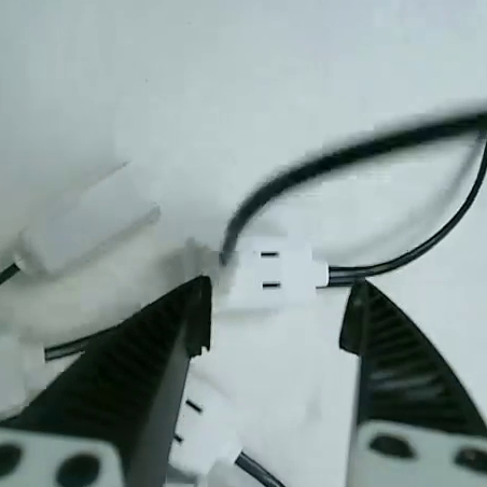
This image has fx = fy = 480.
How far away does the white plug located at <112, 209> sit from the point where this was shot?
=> The depth of the white plug located at <112, 209> is 6.8 inches.
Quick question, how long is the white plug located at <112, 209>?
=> The true length of the white plug located at <112, 209>, not its pixel size, is 2.0 inches.
